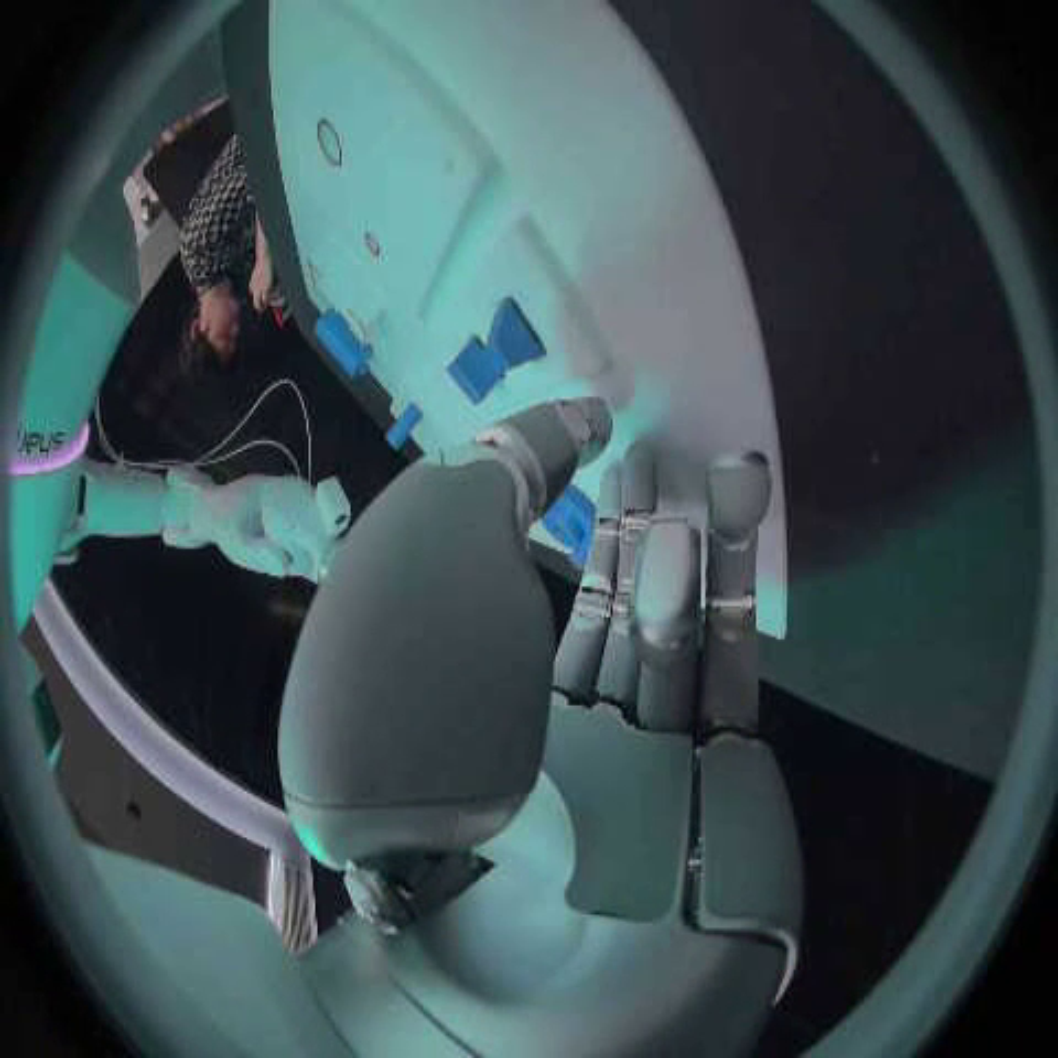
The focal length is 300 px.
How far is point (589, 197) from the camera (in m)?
0.06
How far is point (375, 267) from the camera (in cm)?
13.5
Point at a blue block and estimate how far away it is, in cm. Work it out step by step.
Pixel: (512, 336)
Edges: (496, 312), (526, 360)
Span in pixels = sqrt((526 - 496)^2 + (360 - 312)^2) = 57 px
Real span: about 1.9 cm
Distance = focal length * real span / span in pixels = 300 * 1.9 / 57 = 10.0 cm
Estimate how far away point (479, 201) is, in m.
0.08
